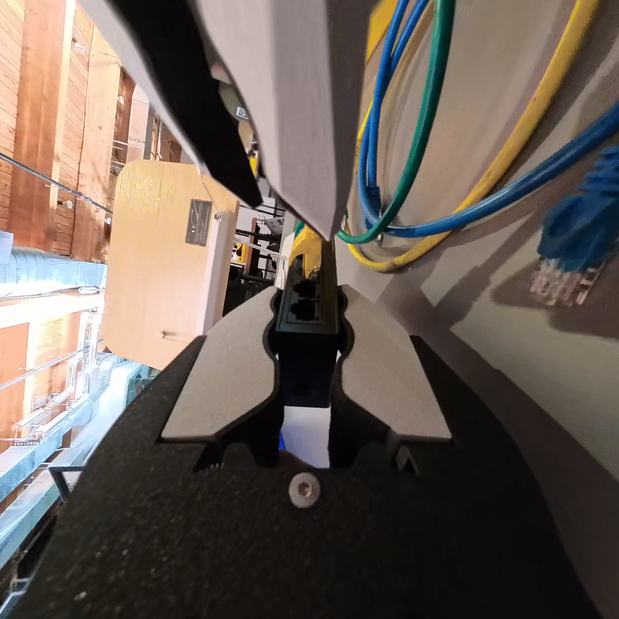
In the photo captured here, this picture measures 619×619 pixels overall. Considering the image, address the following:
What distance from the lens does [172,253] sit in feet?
1.405

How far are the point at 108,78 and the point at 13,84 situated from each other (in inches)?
69.03

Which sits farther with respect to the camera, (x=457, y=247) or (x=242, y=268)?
(x=242, y=268)

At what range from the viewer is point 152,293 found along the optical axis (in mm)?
443

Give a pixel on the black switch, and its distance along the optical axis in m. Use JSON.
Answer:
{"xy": [306, 321], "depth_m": 0.100}

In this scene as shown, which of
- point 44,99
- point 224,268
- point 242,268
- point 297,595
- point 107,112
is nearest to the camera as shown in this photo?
point 297,595

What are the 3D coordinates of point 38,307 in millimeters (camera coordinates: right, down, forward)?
(-3097, -28, 2964)

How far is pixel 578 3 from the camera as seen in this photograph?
3.11 inches

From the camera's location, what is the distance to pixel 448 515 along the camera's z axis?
46 mm

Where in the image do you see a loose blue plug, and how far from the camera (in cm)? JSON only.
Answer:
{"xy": [569, 254], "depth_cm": 7.0}

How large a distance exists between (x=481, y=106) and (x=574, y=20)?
36mm

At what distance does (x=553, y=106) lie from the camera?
0.086 metres

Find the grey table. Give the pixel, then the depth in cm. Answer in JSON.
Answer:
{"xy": [502, 385], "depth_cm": 8.9}

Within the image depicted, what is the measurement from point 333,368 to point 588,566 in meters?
0.082

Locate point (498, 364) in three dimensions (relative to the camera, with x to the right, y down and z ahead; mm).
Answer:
(67, 19, 91)

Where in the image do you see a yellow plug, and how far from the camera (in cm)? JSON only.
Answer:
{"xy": [306, 248], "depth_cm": 11.1}

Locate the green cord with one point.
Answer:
(418, 140)

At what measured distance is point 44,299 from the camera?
3.067 meters

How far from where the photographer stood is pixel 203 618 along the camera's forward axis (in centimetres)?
3.6

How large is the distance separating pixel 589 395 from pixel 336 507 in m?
0.073

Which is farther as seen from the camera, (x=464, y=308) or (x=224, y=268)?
(x=224, y=268)

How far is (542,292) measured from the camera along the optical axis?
0.079 m
